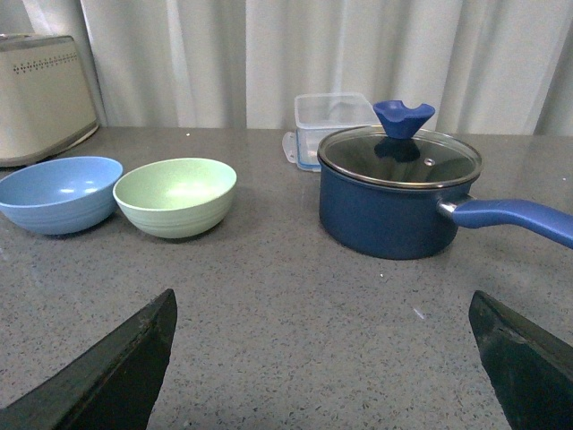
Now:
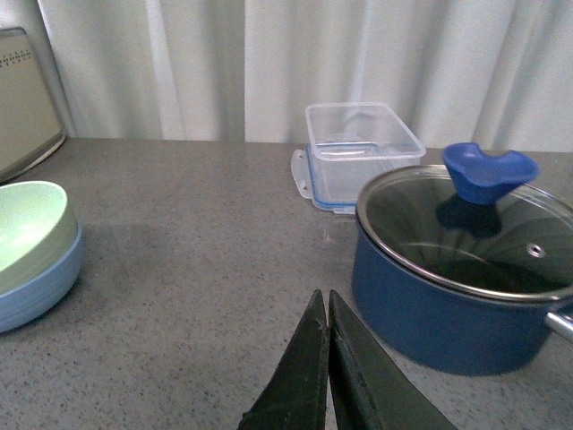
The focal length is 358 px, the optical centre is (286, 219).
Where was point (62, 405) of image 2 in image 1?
[114, 272]
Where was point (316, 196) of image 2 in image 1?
[300, 161]
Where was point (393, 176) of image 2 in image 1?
[349, 131]
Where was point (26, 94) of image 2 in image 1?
[72, 87]
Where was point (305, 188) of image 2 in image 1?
[292, 156]
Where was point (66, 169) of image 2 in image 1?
[101, 148]
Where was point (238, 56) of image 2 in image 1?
[241, 57]
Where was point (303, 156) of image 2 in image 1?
[293, 136]
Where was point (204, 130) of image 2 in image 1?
[213, 120]
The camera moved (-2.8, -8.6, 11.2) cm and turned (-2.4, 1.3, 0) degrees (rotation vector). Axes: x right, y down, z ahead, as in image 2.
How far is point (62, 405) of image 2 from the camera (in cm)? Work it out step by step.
Match in image 1: (114, 272)
Lens distortion: small
Without the rotation = (114, 272) rotated by (2.4, -1.3, 0) degrees = (105, 257)
Disparity in y = 257 − 405 = -148 px
Pixels from centre = 257 − 219 = 38 px
Depth = (focal length × move down − pixels from centre × move ahead) ÷ disparity = (358 × (-8.6) − 38 × 11.2) ÷ (-148) = (-3078.8 − 425.6) ÷ (-148) = -3504.4 ÷ (-148) = 23.7 cm
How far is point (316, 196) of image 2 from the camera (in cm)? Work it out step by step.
Match in image 1: (300, 161)
Lens distortion: small
Without the rotation = (300, 161) rotated by (2.4, -1.3, 0) degrees = (292, 146)
Disparity in y = 146 − 196 = -50 px
Pixels from centre = 146 − 219 = -73 px
Depth = (focal length × move down − pixels from centre × move ahead) ÷ disparity = (358 × (-8.6) − (-73) × 11.2) ÷ (-50) = (-3078.8 − (-817.6)) ÷ (-50) = -2261.2 ÷ (-50) = 45.2 cm
